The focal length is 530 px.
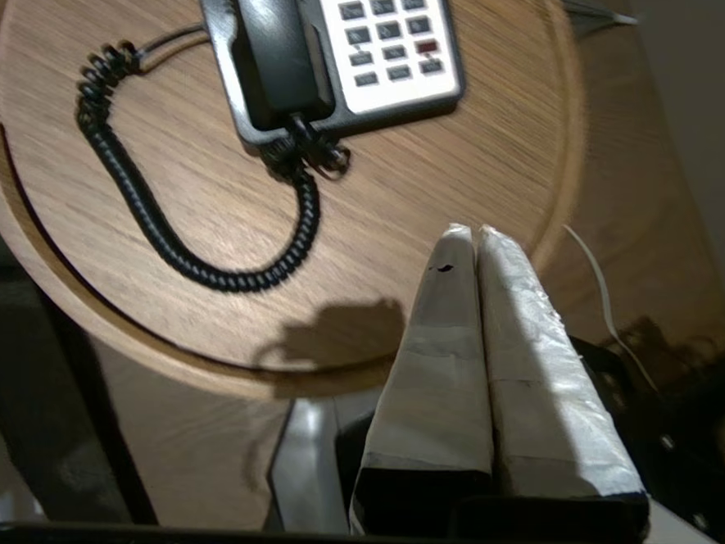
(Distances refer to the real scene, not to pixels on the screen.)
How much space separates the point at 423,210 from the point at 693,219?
3.074ft

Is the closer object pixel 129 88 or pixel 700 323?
pixel 129 88

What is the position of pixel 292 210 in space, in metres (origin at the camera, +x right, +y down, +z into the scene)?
(-0.046, -0.043, 0.373)

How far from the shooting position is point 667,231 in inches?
40.98

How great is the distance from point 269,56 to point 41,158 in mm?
158

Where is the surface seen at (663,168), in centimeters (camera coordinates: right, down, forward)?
(62.4, -21.5, 103.1)

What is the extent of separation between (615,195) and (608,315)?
0.245 meters

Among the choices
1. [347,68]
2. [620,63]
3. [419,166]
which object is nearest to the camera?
[347,68]

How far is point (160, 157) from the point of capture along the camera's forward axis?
0.364 meters

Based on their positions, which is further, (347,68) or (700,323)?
(700,323)

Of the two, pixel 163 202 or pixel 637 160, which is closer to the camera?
pixel 163 202

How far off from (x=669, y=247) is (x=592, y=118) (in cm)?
32.0

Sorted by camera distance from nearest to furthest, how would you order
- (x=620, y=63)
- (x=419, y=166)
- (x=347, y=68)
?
(x=347, y=68)
(x=419, y=166)
(x=620, y=63)

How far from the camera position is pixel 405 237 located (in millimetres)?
381

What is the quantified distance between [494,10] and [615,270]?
775 mm

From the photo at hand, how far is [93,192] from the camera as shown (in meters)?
0.355

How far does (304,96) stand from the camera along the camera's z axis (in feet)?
1.012

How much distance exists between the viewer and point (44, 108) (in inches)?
13.65

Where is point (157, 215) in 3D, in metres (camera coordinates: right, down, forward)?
(-0.126, -0.035, 0.346)

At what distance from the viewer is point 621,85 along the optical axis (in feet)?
3.294

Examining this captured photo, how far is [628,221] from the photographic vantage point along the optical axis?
40.38 inches

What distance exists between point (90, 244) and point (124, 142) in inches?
2.73

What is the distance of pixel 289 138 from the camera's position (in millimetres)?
318
